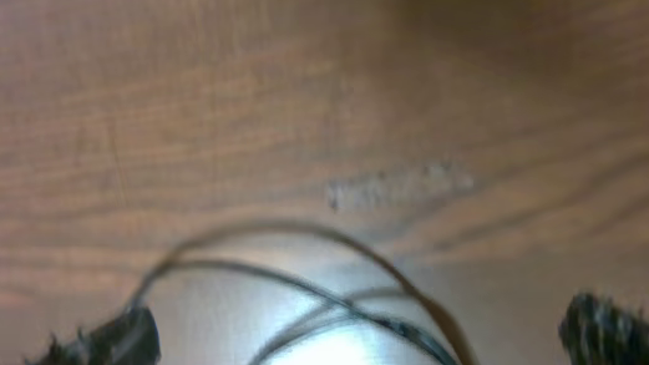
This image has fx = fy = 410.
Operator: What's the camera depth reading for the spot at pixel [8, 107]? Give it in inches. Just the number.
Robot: 10.5
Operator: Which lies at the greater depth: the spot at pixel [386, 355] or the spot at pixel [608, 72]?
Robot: spot at pixel [386, 355]
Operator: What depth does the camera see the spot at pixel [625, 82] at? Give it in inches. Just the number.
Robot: 7.8
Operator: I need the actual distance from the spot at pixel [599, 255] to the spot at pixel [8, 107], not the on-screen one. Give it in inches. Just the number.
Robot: 14.3
